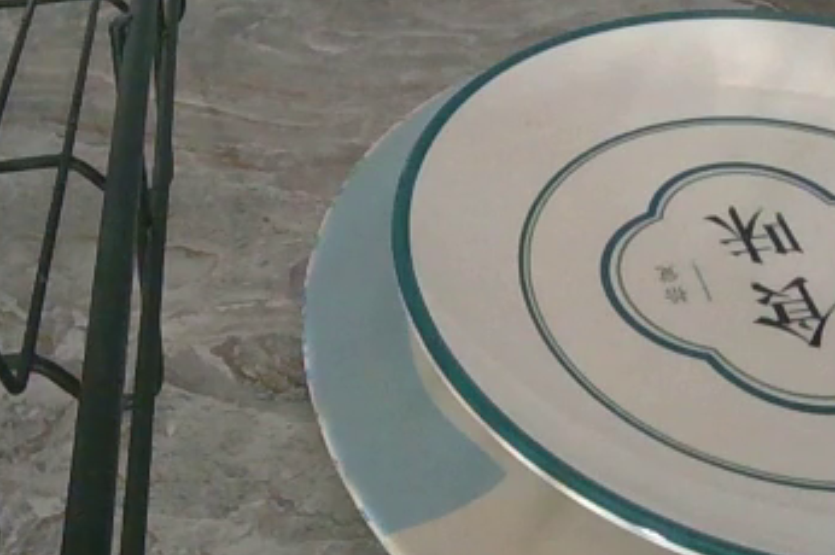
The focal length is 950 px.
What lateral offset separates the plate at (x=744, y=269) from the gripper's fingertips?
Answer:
3 in right
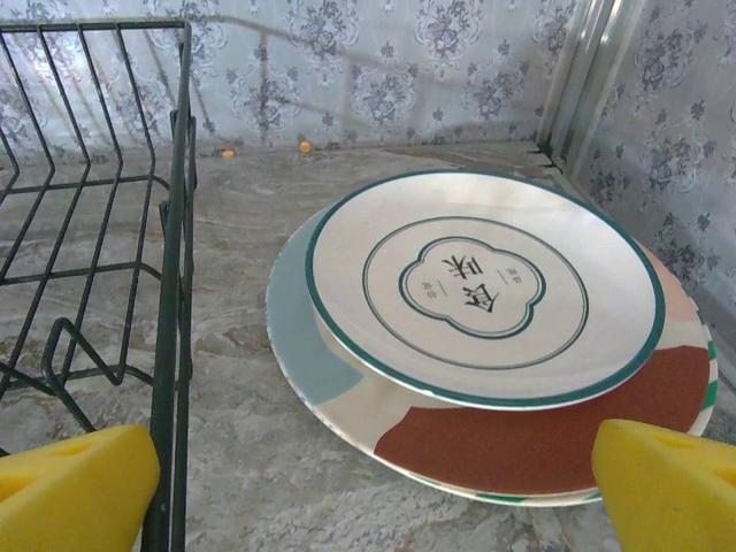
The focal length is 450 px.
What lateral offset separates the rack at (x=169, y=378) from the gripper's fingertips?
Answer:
2 in left
